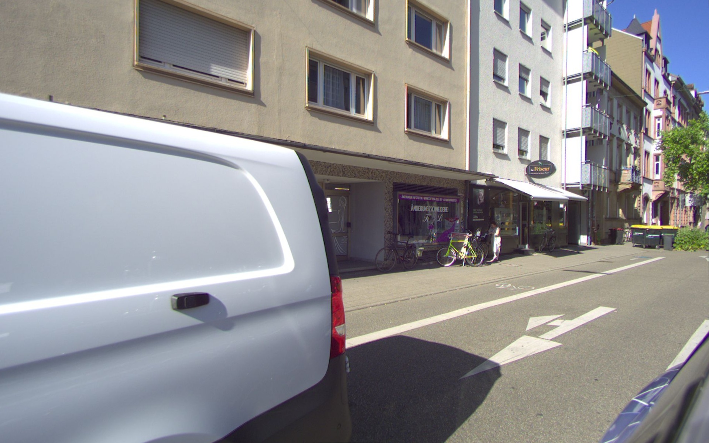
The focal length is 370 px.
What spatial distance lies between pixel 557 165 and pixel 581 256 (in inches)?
156

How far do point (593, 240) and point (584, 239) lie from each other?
22.6 inches

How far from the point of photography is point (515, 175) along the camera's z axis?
16.1m

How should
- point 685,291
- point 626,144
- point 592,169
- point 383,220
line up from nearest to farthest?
point 685,291, point 383,220, point 592,169, point 626,144

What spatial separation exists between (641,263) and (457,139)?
8.24 meters

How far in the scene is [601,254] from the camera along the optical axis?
661 inches

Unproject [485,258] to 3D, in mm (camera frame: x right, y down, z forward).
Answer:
(5142, 1517, 13856)

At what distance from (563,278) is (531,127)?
934 cm

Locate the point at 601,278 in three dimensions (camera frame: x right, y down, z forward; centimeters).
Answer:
(675, 158, 984)

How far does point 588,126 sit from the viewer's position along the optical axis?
18.8 meters

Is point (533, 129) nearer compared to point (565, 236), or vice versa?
point (533, 129)

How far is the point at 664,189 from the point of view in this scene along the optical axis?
3285 cm

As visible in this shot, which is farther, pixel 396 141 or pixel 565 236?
pixel 565 236

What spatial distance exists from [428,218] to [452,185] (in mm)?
1894

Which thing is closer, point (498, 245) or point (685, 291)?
point (685, 291)

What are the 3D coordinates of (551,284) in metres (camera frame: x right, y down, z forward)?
(4.93, 1.58, 8.93)

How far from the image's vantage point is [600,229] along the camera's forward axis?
890 inches

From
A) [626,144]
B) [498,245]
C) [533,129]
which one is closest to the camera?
[498,245]

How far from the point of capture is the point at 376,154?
34.8 ft

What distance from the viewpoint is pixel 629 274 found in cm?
1063

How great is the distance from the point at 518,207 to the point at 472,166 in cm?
412

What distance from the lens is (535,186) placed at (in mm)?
15066

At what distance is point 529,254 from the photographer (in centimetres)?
1581
